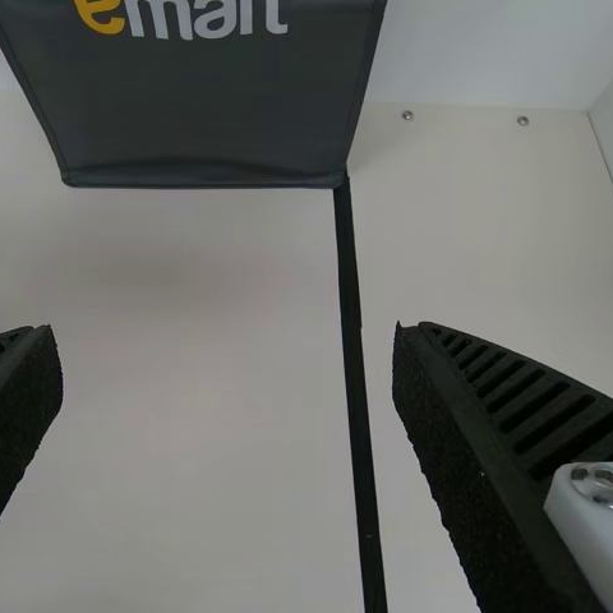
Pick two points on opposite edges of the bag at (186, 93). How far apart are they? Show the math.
Physical size ≈ 28.9 cm
Endpoints: (26, 93), (363, 93)
Size in the image = 363 − 26 = 337 px
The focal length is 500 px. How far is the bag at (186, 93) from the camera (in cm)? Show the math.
Distance from the camera = focal length × physical size ÷ size in the image = 500 × 28.9 ÷ 337 = 42.9 cm
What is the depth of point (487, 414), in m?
0.082
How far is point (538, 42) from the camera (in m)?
0.527
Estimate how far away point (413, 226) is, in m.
0.523
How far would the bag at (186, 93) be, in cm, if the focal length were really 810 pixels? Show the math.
Distance from the camera = focal length × physical size ÷ size in the image = 810 × 28.9 ÷ 337 = 69.5 cm
